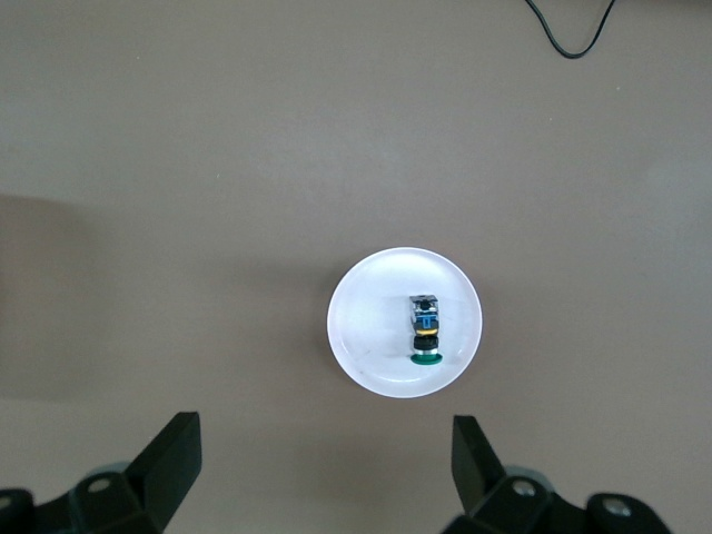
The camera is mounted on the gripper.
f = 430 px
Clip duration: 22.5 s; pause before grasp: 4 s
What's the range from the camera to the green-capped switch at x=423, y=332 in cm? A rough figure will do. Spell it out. fifty centimetres
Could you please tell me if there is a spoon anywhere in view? No, there isn't.
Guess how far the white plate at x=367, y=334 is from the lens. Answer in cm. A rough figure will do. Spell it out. fifty-three centimetres
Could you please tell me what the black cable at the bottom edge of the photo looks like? The cable is at the top edge, curving in a U shape.
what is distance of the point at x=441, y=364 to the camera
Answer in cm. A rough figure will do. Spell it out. fifty-three centimetres
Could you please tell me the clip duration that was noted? 22.5 s
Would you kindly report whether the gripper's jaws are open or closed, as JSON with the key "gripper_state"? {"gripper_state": "open"}
